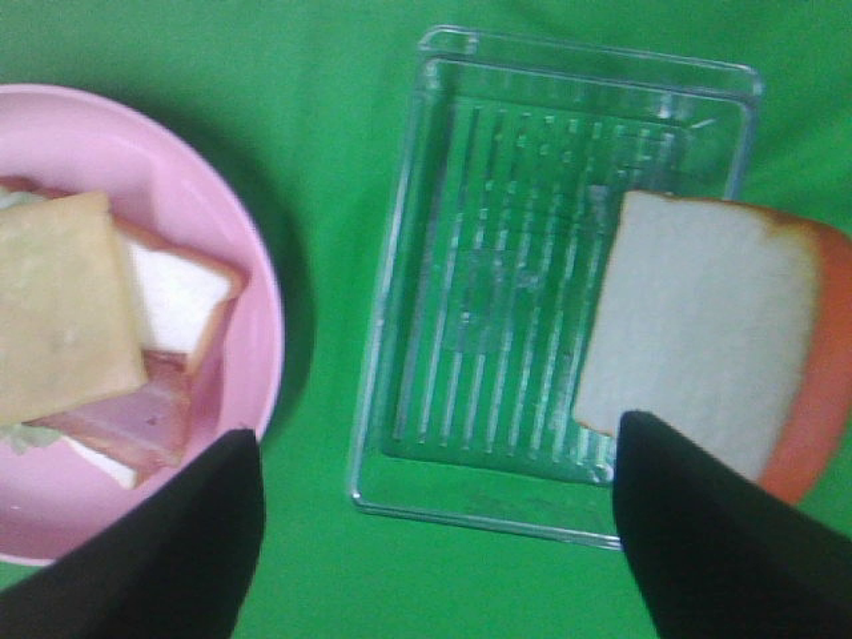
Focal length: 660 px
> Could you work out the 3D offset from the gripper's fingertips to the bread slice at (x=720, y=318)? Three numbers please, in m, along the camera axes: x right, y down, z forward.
0.093, -0.024, 0.093
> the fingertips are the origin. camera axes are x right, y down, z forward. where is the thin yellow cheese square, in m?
-0.156, -0.010, 0.174
